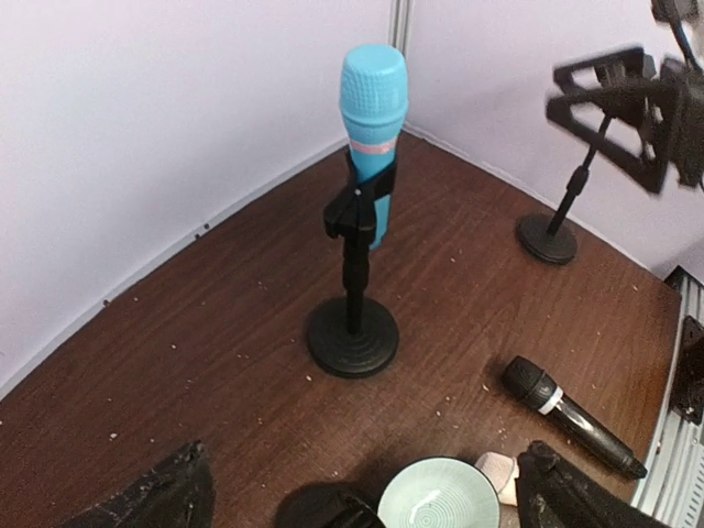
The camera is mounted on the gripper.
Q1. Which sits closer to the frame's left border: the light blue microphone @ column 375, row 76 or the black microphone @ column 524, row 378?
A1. the light blue microphone

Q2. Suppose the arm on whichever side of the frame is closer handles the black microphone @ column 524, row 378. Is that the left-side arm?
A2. no

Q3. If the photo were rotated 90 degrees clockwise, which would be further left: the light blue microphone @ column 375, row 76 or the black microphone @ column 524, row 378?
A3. the black microphone

